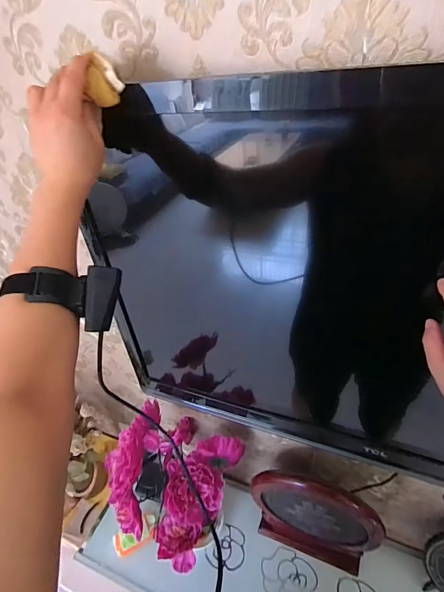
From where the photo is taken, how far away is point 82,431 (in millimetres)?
974

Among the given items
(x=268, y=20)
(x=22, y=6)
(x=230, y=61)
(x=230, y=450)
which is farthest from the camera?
(x=230, y=450)

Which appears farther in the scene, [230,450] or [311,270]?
[311,270]

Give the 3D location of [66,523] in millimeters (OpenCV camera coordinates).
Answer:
(-456, 665, 1025)

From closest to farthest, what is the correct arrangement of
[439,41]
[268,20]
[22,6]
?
[439,41], [268,20], [22,6]

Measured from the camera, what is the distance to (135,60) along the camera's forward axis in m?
0.440

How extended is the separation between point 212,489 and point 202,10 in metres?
0.835

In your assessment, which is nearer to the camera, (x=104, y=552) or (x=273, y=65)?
(x=273, y=65)

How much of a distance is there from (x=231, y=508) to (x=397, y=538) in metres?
0.420

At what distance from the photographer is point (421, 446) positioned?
3.652ft

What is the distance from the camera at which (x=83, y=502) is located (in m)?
1.064

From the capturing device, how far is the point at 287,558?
0.888 m

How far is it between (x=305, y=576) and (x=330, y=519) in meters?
0.219

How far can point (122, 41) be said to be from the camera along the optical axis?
43.4cm

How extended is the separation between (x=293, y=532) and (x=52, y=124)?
3.272 ft

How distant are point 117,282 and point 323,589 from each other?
0.917 m

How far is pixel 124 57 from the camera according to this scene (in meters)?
0.444

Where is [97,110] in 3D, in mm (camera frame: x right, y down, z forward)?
(-147, -218, 412)

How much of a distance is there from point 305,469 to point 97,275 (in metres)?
0.751

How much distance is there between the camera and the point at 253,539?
924mm

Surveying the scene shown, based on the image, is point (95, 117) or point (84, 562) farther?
point (84, 562)

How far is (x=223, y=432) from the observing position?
892mm

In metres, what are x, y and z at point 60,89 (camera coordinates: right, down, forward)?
(-0.167, -0.214, 0.363)
